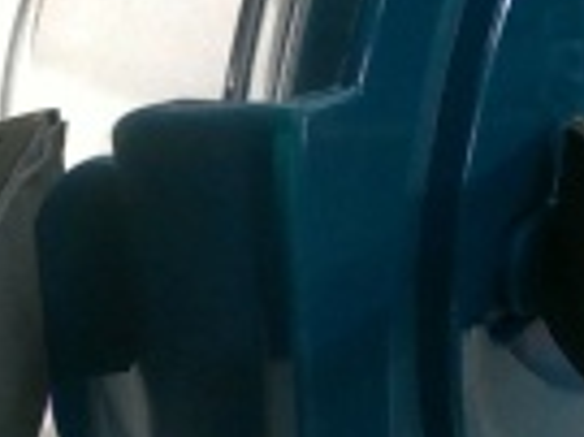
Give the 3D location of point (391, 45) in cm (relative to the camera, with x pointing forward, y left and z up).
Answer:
(8.5, -0.9, 1.6)

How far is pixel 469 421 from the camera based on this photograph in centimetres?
11.0

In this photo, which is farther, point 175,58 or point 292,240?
point 175,58

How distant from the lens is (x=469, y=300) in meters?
0.102

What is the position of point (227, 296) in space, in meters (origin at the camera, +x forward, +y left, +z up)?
(0.082, 0.006, -0.007)

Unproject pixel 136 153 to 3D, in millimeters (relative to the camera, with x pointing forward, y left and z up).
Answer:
(83, 14, 6)

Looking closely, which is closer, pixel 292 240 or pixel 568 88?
pixel 292 240

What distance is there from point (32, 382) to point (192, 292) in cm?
2.1

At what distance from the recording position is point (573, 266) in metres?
0.109

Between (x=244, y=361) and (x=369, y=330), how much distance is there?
0.013 metres

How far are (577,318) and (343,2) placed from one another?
4.7cm

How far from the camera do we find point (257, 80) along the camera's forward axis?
0.088 metres

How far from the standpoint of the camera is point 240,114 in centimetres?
7.8

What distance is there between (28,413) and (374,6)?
5.0 cm

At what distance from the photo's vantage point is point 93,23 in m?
0.133

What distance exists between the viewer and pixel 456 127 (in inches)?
3.72

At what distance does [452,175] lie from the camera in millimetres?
94

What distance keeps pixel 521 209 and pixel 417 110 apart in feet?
0.090

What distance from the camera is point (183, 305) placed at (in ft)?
0.277
